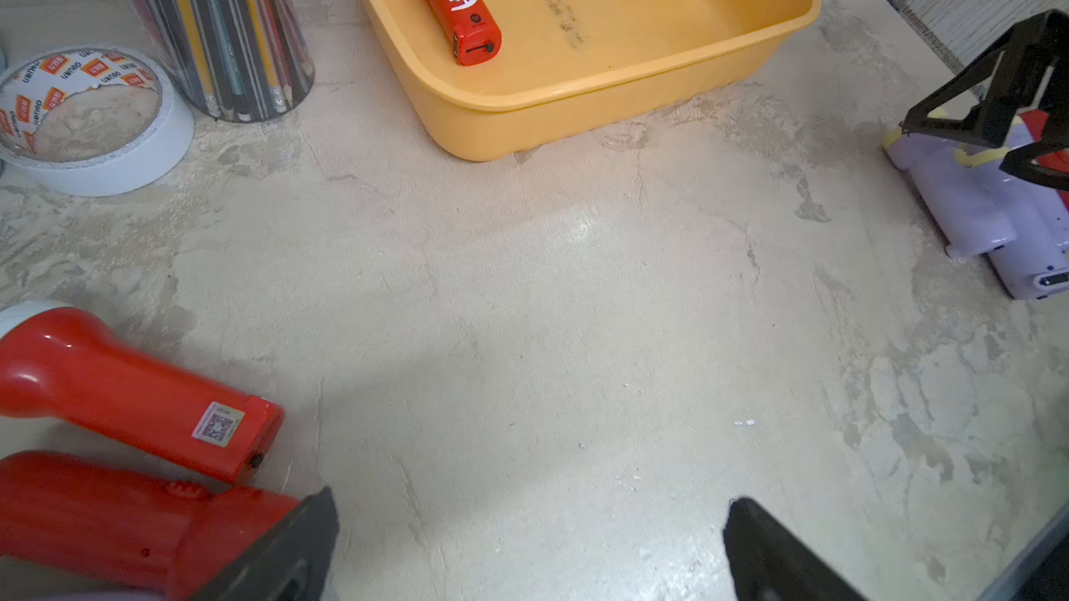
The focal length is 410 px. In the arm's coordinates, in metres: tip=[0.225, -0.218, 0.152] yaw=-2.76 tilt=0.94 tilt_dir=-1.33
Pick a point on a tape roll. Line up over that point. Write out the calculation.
Tape roll: at (75, 69)
Where the gripper would land: (489, 511)
Gap right in the picture ≈ -0.272 m
Gap up in the picture ≈ 0.233 m
Picture right, in the arm's axes = (cos(yaw), sin(yaw)) = (cos(-2.76), sin(-2.76)) = (-0.928, -0.372)
Picture up, in the arm's axes = (-sin(yaw), cos(yaw)) = (0.372, -0.928)
Move = gap right * picture right + gap up * picture up = -0.272 * (-0.928, -0.372) + 0.233 * (0.372, -0.928) = (0.339, -0.115) m
Target = tip + move = (0.225, -0.218) + (0.339, -0.115) = (0.564, -0.333) m
Length of the move = sqrt(0.339^2 + (-0.115)^2) = 0.358 m
Lined up to begin with (within 0.02 m)? 0.358 >= 0.02, so no
